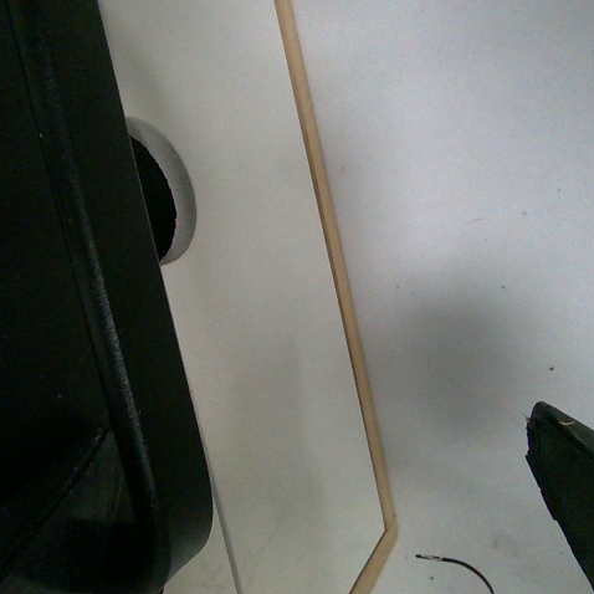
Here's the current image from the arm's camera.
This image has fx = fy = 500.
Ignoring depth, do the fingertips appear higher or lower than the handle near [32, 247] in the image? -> The fingertips are lower in the image.
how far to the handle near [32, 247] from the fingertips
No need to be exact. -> About 6 cm straight-line.
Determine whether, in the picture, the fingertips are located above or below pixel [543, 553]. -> In the picture, the fingertips are above pixel [543, 553].
